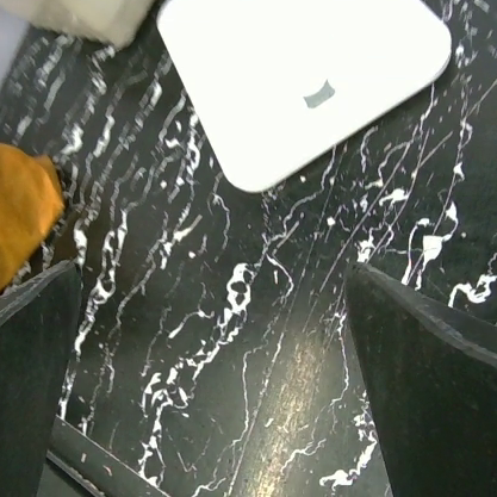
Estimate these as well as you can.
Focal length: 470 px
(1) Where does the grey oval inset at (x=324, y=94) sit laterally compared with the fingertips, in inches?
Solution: Probably 3.9 inches to the right.
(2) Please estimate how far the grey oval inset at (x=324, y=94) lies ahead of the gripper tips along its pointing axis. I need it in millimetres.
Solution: That'd be 275 millimetres.
